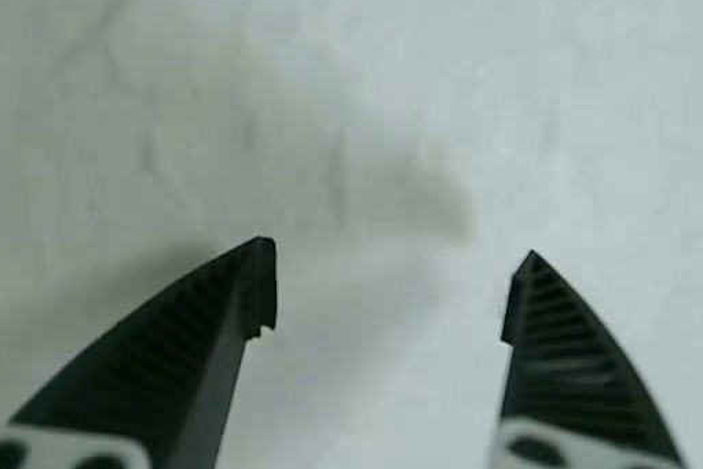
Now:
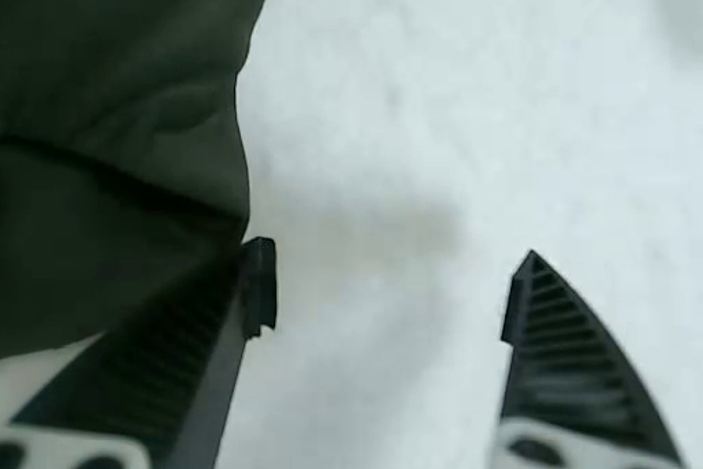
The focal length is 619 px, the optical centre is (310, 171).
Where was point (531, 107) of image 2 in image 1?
[669, 184]
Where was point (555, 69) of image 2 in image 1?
[701, 154]
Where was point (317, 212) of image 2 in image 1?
[439, 222]
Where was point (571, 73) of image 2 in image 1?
out of view
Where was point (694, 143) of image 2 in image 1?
out of view
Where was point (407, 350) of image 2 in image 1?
[485, 378]
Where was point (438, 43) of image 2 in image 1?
[603, 94]
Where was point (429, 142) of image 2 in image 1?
[566, 187]
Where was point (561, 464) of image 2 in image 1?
on the gripper
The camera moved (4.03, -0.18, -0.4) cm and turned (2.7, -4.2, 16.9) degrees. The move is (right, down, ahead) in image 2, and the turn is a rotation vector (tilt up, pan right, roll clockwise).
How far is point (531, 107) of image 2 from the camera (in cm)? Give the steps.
Match in image 1: (669, 184)
Lens distortion: small
With the camera's turn undone = (669, 184) rotated by (-2.7, 4.2, -16.9) degrees = (723, 98)
Disparity in x = 723 − 531 = 192 px
Pixels from centre = 723 − 310 = 413 px
Depth = (focal length × move right − pixels from centre × move ahead) / disparity = (619 × 4.03 − 413 × (-0.4)) / 192 = (2494.57 − (-165.2)) / 192 = 2659.77 / 192 = 13.9 cm
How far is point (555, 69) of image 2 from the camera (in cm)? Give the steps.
Match in image 1: (701, 154)
Lens distortion: small
With the camera's turn undone = (701, 154) rotated by (-2.7, 4.2, -16.9) degrees = (746, 58)
Disparity in x = 746 − 555 = 191 px
Pixels from centre = 746 − 310 = 436 px
Depth = (focal length × move right − pixels from centre × move ahead) / disparity = (619 × 4.03 − 436 × (-0.4)) / 191 = (2494.57 − (-174.4)) / 191 = 2668.97 / 191 = 14.0 cm
